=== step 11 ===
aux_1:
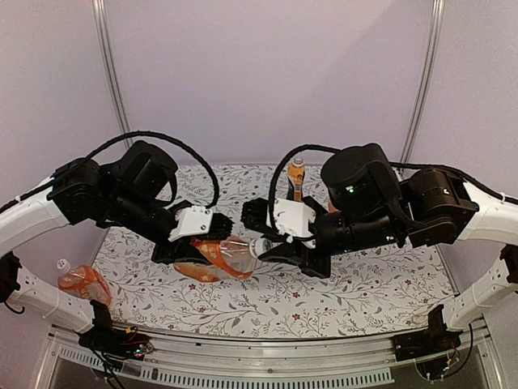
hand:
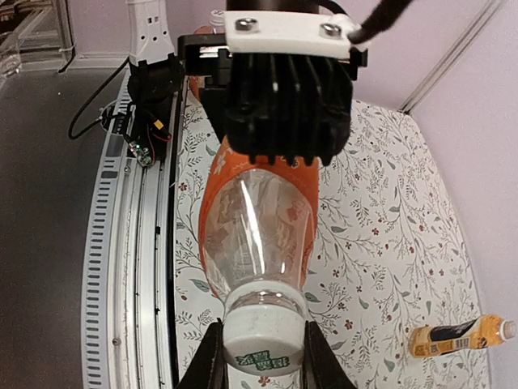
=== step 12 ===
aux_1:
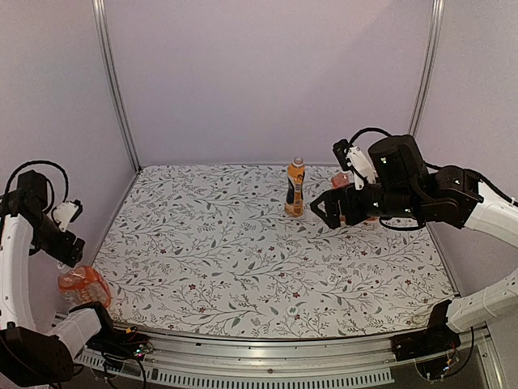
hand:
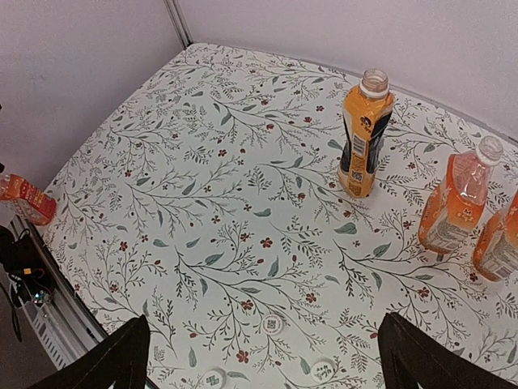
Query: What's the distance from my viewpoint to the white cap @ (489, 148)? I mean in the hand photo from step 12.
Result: 8 inches.
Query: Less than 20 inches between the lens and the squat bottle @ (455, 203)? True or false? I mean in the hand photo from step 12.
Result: True.
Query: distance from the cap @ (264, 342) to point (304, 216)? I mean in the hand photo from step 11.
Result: 2 inches.
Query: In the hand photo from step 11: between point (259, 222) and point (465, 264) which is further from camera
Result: Point (465, 264).
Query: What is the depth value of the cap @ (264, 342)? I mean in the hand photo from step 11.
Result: 3 inches.
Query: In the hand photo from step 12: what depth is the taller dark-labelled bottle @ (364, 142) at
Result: 11 inches.
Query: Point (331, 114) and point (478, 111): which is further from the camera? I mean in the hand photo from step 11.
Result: Point (478, 111).
